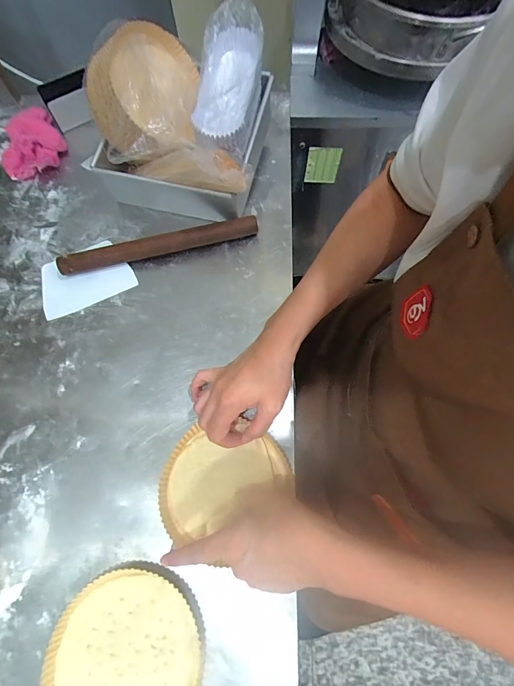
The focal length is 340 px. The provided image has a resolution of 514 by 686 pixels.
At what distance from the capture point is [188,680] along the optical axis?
0.331 metres

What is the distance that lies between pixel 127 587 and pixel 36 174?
0.628 metres

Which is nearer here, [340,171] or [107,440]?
[107,440]

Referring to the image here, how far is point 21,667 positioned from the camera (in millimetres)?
344

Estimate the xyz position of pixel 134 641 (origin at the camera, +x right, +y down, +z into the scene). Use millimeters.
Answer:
(-124, 300, 346)

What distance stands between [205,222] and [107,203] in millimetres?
162

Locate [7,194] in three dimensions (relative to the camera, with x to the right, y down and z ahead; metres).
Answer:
(-0.415, -0.246, 0.571)

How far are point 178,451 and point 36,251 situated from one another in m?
0.382

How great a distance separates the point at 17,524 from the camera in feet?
1.280

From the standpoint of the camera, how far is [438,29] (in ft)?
1.939

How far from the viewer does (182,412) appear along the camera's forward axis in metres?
0.433

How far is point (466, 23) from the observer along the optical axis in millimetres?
568

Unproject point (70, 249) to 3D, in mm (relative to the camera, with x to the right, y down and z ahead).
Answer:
(-287, -143, 528)

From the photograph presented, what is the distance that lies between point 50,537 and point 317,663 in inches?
39.25

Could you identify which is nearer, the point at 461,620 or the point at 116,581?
the point at 461,620

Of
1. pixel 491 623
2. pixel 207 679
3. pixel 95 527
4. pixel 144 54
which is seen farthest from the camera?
pixel 144 54

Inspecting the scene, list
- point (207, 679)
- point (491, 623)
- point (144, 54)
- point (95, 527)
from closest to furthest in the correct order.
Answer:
point (491, 623) < point (207, 679) < point (95, 527) < point (144, 54)

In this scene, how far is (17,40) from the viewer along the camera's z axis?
0.833m

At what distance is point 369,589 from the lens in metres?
0.257

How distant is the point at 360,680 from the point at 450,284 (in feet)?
3.967

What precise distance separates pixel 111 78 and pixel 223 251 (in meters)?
0.247

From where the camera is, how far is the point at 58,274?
0.497 m

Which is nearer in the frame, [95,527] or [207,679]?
[207,679]
